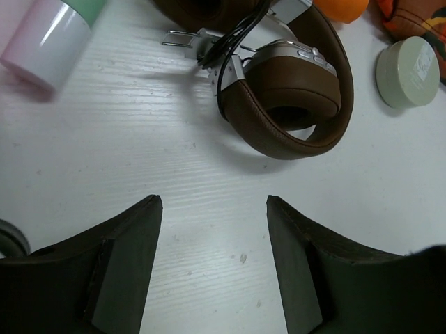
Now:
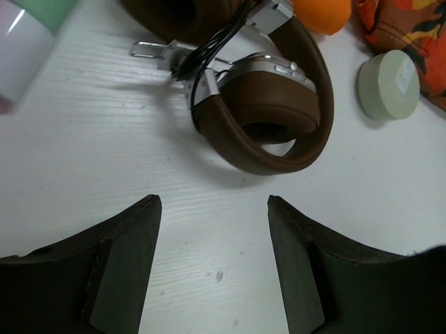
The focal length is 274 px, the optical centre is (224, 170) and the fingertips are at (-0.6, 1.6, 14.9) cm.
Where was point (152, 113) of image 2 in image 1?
[179, 101]
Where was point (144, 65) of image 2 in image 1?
[171, 55]
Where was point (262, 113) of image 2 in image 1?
[286, 97]
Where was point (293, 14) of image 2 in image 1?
[312, 2]
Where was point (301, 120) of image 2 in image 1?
[323, 103]
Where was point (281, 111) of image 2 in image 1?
[305, 94]
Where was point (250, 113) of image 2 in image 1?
[274, 97]
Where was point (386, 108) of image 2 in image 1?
[405, 95]
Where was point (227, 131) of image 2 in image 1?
[252, 115]
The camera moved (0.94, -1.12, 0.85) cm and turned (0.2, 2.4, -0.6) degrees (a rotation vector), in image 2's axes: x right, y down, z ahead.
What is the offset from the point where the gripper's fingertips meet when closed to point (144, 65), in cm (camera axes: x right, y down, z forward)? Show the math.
Match in image 1: (171, 55)
Lens distortion: small
Without the rotation = (171, 55) rotated by (-0.2, -2.4, 0.6) degrees = (160, 54)
Disparity in x = 160 - 144 = 16 px
Pixels from centre = 160 - 224 = -64 px
Depth = (focal length · move right - pixels from centre · move ahead) / disparity = (274 · 0.94 - (-64) · 0.85) / 16 = (257.56 - (-54.4)) / 16 = 311.96 / 16 = 19.5 cm
Right of the camera ≈ -5.8 cm
Down from the camera ≈ -7.6 cm
From the fingertips = (right, down, depth) - fingertips = (-5.8, -7.6, 19.5) - (-0.6, 1.6, 14.9) = (-5.2, -9.2, 4.6) cm
Between the fingers? no
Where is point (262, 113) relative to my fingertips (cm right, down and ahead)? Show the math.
Match in image 1: (286, 97)
Lens distortion: small
Without the rotation = (286, 97) rotated by (-0.2, -2.4, 0.6) degrees = (275, 99)
Disparity in y = 99 - 113 = -14 px
Pixels from centre = 99 - 170 = -71 px
Depth = (focal length · move down - pixels from centre · move ahead) / disparity = (274 · (-1.12) - (-71) · 0.85) / (-14) = (-306.88 - (-60.35)) / (-14) = -246.53 / (-14) = 17.6 cm
Right of the camera = (x - centre x) · depth / focal length = (262 - 224) · 17.6 / 274 = 2.4 cm
Down from the camera = (y - centre y) · depth / focal length = (113 - 170) · 17.6 / 274 = -3.7 cm
From the fingertips = (right, down, depth) - fingertips = (2.4, -3.7, 17.6) - (-0.6, 1.6, 14.9) = (3.0, -5.3, 2.7) cm
Between the fingers? no
